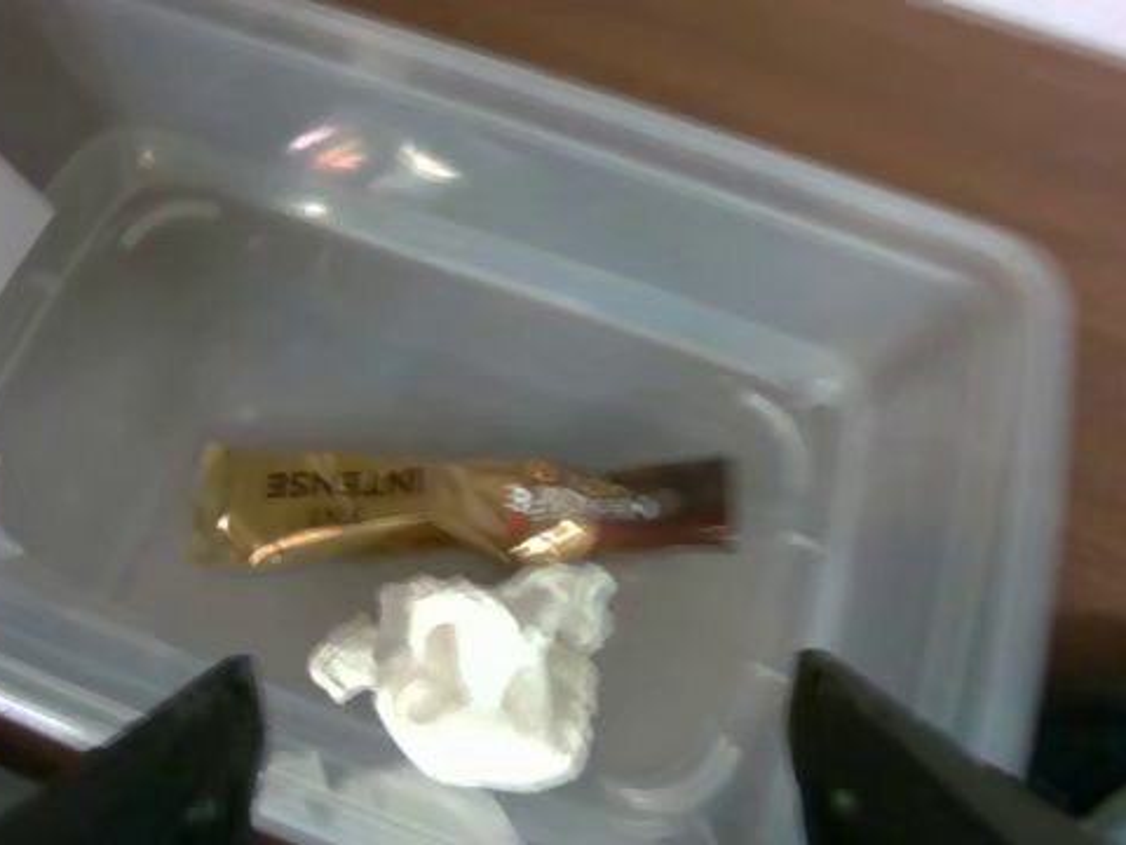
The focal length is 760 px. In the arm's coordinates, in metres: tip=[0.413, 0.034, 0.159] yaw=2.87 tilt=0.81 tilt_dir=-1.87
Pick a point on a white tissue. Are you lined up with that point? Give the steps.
White tissue: pixel (470, 660)
Spot straight below the gripper: (514, 699)
Offset right in the picture ≈ -0.011 m
Offset up in the picture ≈ 0.009 m
Picture right, in the arm's axes = (cos(yaw), sin(yaw)) = (cos(2.87), sin(2.87)) = (-0.963, 0.268)
Picture up, in the arm's axes = (-sin(yaw), cos(yaw)) = (-0.268, -0.963)
Move = offset right × picture right + offset up × picture up = -0.011 × (-0.963, 0.268) + 0.009 × (-0.268, -0.963) = (0.008, -0.012) m
Target = tip + move = (0.413, 0.034) + (0.008, -0.012) = (0.421, 0.022) m
Length of the move = √(0.008² + (-0.012)²) = 0.014 m
Lined up (within 0.02 m)? 0.014 < 0.02, so yes
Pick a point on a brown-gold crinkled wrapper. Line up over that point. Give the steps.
Brown-gold crinkled wrapper: pixel (292, 508)
Spot straight below the gripper: (514, 699)
Offset right in the picture ≈ -0.073 m
Offset up in the picture ≈ 0.057 m
Picture right, in the arm's axes = (cos(yaw), sin(yaw)) = (cos(2.87), sin(2.87)) = (-0.963, 0.268)
Picture up, in the arm's axes = (-sin(yaw), cos(yaw)) = (-0.268, -0.963)
Move = offset right × picture right + offset up × picture up = -0.073 × (-0.963, 0.268) + 0.057 × (-0.268, -0.963) = (0.055, -0.074) m
Target = tip + move = (0.413, 0.034) + (0.055, -0.074) = (0.468, -0.040) m
Length of the move = √(0.055² + (-0.074)²) = 0.092 m
Lined up before moving (within 0.02 m)? 0.092 ≥ 0.02, so no
